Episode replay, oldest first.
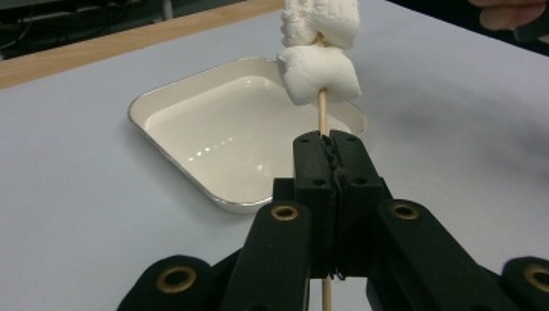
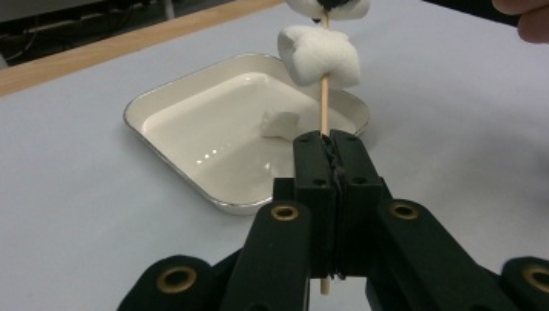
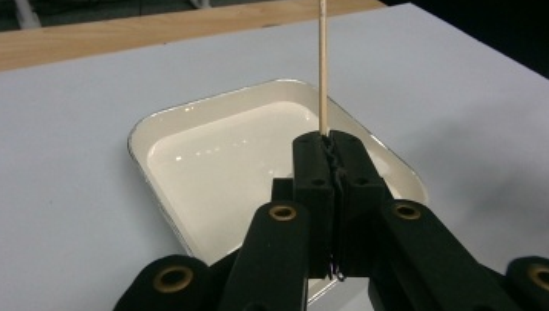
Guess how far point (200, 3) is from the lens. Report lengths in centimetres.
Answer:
166.2 cm
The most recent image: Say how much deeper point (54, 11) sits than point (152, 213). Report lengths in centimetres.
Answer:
129.7 cm
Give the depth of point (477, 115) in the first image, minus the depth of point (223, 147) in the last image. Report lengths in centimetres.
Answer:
8.2 cm
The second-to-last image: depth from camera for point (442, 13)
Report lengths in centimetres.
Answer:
46.4 cm
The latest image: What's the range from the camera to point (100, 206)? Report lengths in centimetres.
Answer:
19.1 cm
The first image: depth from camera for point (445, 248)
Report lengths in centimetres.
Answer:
5.9 cm
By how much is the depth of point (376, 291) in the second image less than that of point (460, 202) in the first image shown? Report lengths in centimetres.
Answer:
16.0 cm
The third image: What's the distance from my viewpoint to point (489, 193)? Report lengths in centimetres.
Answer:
24.3 cm
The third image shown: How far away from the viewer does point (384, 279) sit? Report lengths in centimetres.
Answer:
6.9 cm
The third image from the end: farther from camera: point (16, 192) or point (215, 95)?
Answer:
point (215, 95)
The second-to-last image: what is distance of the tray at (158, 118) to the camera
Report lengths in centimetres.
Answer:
27.9 cm
